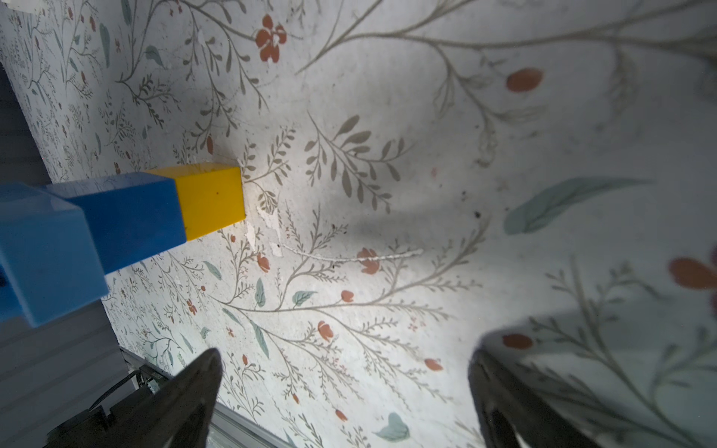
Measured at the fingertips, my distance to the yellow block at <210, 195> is 11.0 cm.
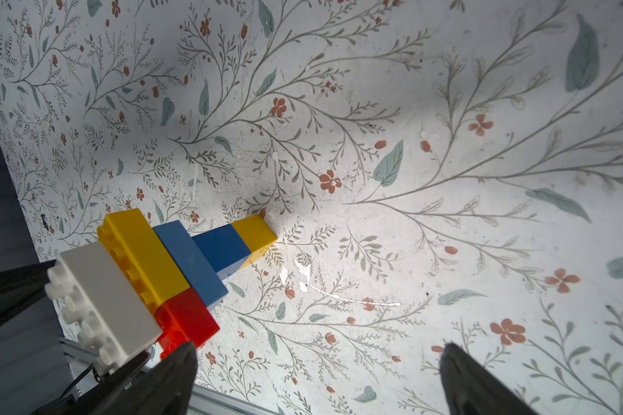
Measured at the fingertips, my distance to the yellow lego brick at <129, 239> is 13.5 cm.
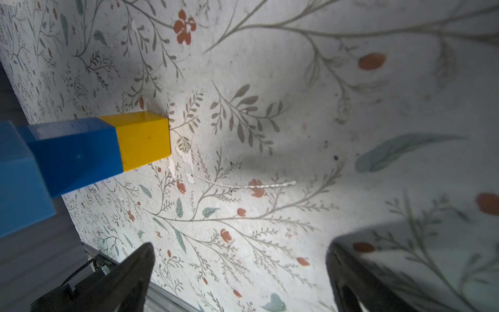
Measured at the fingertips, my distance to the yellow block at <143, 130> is 10.6 cm.
